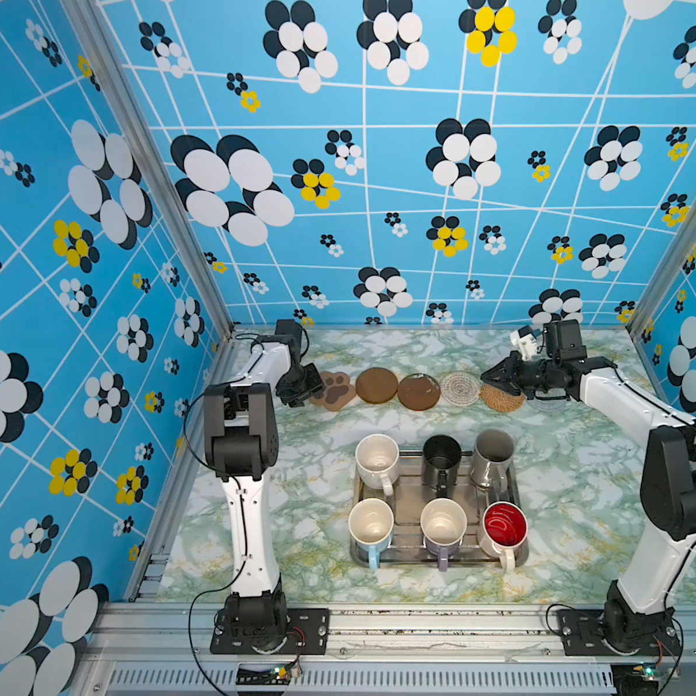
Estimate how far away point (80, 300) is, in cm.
72.2
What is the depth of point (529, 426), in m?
1.024
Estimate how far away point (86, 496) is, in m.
0.739
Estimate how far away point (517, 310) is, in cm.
123.0
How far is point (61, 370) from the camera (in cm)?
68.1
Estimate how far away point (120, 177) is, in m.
0.819
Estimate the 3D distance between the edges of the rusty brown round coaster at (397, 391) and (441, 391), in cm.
11.0
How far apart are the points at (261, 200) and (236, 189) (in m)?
0.055
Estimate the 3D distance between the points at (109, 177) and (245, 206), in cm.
26.4
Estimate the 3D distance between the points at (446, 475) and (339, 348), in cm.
49.7
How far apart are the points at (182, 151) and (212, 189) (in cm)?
9.1
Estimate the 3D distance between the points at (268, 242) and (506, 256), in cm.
60.2
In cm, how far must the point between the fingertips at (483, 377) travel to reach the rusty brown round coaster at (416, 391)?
21.4
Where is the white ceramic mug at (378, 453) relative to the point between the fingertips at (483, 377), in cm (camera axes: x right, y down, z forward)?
-22.9, 16.7, 1.1
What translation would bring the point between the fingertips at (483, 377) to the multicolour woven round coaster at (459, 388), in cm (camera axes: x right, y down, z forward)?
-3.3, 3.2, 15.6
